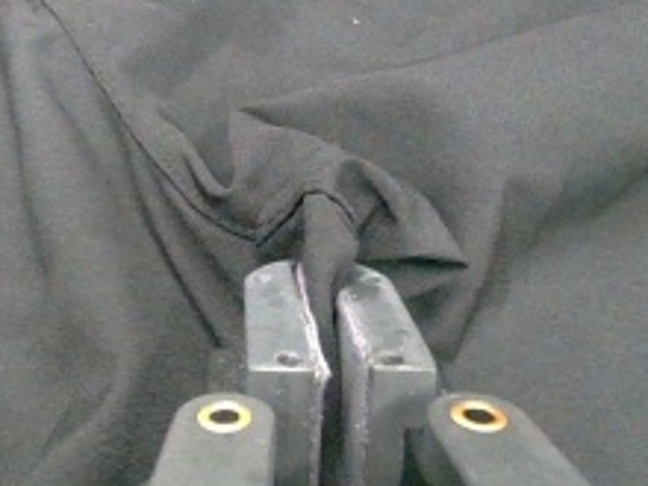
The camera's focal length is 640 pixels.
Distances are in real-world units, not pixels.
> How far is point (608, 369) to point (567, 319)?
About 1.2 cm.
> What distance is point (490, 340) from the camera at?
About 12.2 cm.
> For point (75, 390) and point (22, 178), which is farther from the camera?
Point (22, 178).
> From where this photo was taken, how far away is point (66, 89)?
About 15.2 cm.
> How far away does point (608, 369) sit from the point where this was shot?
About 12.0 cm.
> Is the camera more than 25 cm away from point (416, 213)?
No.
